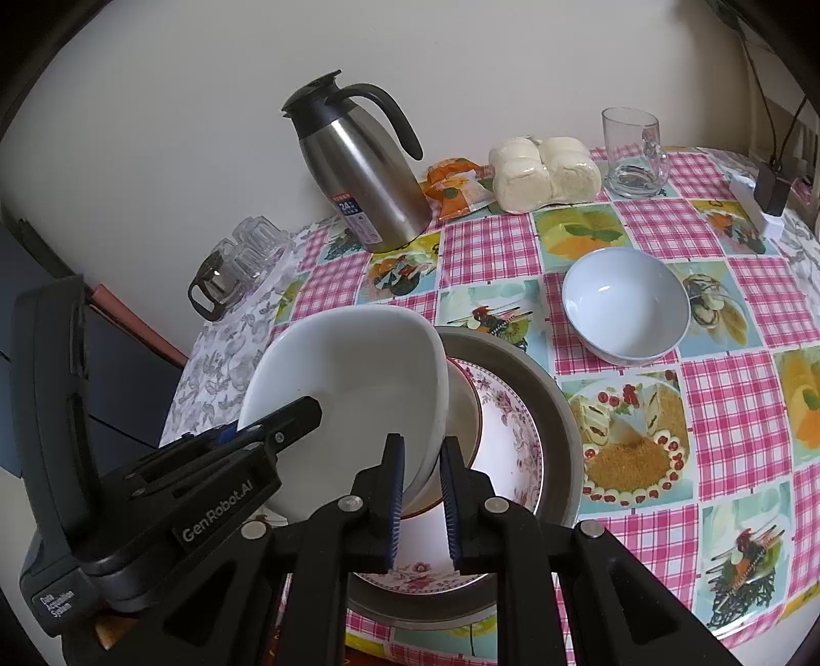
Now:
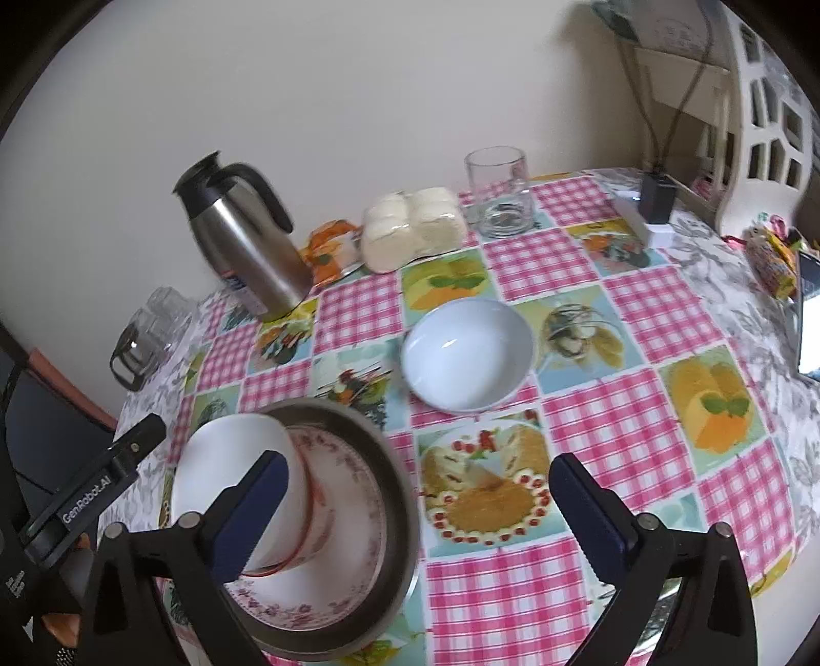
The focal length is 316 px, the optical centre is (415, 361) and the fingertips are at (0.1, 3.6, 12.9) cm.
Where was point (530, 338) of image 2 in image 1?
[685, 297]
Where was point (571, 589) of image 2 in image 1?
[686, 561]
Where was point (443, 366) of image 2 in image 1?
[595, 312]
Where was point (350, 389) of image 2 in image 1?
[486, 326]
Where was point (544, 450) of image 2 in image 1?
[681, 413]
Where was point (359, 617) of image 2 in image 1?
[495, 579]
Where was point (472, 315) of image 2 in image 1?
[626, 265]
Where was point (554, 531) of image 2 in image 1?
[683, 497]
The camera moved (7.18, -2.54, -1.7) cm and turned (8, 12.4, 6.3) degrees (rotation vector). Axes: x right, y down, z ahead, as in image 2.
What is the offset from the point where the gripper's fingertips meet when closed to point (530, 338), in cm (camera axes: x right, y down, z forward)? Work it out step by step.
In image 1: (685, 297)
Lens distortion: too large to triangulate
Depth ~ 24.7 cm
Right of the camera ~ 9.5 cm
Down from the camera ~ -1.8 cm
Offset = (right, down, depth) - fingertips = (9.5, -1.8, 24.7) - (0.1, 3.6, 12.9) = (9.4, -5.4, 11.8) cm
Between the fingers? no
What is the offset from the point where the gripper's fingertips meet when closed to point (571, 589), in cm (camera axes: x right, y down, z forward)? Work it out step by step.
In image 1: (686, 561)
Lens distortion: too large to triangulate
Depth ~ 17.1 cm
Right of the camera ~ 11.9 cm
Down from the camera ~ 17.4 cm
Offset = (right, down, depth) - fingertips = (11.9, 17.4, 17.1) - (0.1, 3.6, 12.9) = (11.8, 13.8, 4.2) cm
Between the fingers? no
